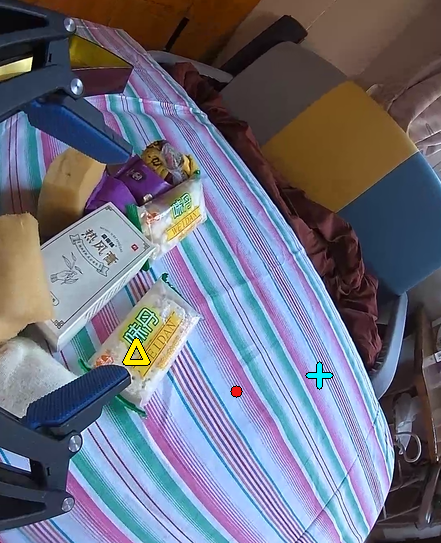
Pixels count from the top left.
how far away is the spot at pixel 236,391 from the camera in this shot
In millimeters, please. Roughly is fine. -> 216
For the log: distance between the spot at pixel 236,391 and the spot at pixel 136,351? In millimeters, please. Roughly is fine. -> 107
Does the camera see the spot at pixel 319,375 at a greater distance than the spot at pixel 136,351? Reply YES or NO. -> YES
